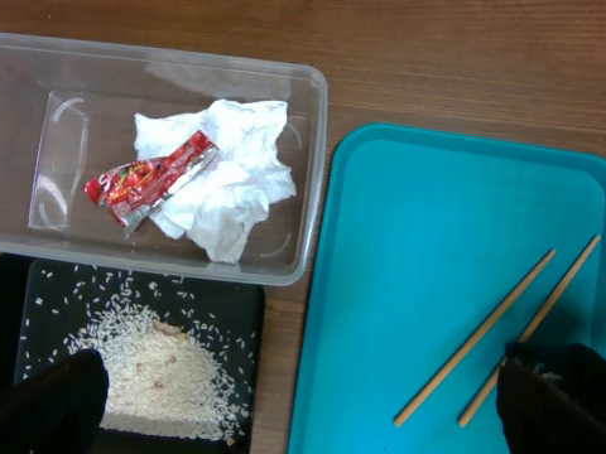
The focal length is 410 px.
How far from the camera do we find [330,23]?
17.60 inches

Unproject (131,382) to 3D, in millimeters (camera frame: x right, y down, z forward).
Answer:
(-177, 161, 422)

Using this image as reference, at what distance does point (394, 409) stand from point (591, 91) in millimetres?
396

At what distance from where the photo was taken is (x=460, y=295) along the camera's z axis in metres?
0.421

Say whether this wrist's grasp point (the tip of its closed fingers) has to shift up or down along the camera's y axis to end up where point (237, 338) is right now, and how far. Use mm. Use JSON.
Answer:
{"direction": "down", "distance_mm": 81}

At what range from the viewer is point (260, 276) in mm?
345

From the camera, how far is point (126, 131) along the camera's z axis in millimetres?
444

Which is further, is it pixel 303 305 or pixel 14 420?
pixel 303 305

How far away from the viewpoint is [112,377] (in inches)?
16.67

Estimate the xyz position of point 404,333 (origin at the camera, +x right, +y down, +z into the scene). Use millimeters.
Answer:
(104, 109, 419)

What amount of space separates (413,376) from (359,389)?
5.7cm

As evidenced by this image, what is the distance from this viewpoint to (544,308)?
1.364ft

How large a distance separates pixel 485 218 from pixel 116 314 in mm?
398

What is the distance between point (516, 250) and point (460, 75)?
7.72 inches

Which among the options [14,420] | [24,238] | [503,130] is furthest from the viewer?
[503,130]

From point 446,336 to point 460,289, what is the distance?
0.050m

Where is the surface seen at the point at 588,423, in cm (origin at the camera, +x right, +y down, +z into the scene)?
(4.7, 3.2, 6.6)

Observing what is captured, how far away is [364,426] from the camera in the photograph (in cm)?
41.4

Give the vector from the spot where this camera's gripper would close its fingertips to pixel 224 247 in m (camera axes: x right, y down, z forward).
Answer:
(-0.077, -0.013, 0.312)

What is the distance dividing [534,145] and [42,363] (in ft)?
1.864

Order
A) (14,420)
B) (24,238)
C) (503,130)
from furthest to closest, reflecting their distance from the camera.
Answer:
(503,130) > (24,238) > (14,420)

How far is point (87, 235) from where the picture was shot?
1.434 feet

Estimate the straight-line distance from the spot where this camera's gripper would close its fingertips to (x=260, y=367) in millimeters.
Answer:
349

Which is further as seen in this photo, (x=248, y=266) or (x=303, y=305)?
(x=303, y=305)

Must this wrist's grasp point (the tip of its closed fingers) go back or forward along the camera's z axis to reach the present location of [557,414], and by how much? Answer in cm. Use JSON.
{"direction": "back", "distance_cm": 2.1}

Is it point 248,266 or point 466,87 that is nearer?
point 248,266

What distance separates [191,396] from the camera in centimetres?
41.9
